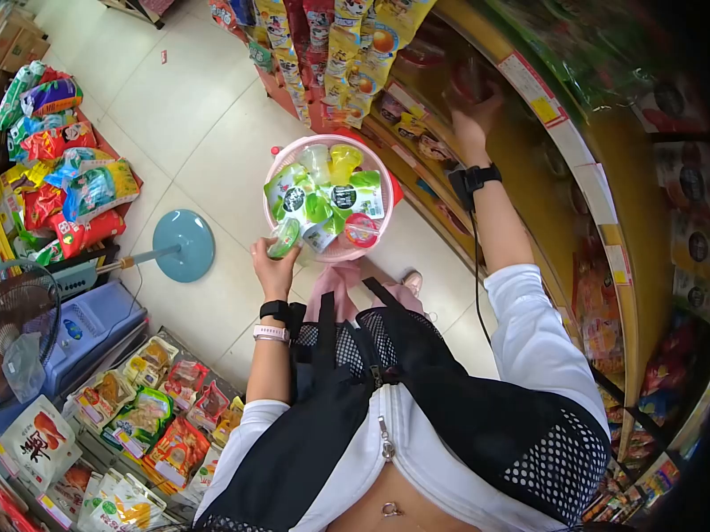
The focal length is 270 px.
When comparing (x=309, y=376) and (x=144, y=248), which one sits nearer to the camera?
(x=309, y=376)

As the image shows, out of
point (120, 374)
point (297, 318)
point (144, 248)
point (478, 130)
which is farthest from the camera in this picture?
point (144, 248)

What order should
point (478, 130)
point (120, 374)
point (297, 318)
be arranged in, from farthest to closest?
1. point (120, 374)
2. point (297, 318)
3. point (478, 130)

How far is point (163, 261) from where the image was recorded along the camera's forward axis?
3.767 feet

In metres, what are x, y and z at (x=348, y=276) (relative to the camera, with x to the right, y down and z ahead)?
(-0.028, 0.043, 1.127)

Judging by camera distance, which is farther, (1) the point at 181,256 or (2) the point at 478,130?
(1) the point at 181,256

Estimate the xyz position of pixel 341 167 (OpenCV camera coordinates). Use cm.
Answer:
(-2.9, -24.2, 64.1)

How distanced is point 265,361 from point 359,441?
0.857ft

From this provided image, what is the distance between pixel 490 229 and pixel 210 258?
122.2 cm

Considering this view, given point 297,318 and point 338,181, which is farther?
point 338,181

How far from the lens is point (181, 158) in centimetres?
107.6

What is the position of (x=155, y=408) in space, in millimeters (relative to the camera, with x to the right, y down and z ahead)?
(-649, 490, 637)

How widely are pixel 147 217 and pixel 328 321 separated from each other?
4.134 ft

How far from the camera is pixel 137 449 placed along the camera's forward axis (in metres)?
0.43

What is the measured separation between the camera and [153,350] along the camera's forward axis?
804mm

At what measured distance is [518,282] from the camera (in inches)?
11.58

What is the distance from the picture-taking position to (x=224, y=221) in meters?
1.15

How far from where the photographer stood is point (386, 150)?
102.0 cm

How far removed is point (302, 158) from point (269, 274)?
34.6 cm

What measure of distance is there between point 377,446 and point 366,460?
0.01 meters

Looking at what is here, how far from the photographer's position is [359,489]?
0.14 metres

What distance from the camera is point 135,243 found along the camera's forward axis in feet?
3.72

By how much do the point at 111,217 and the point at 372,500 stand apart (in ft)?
5.14
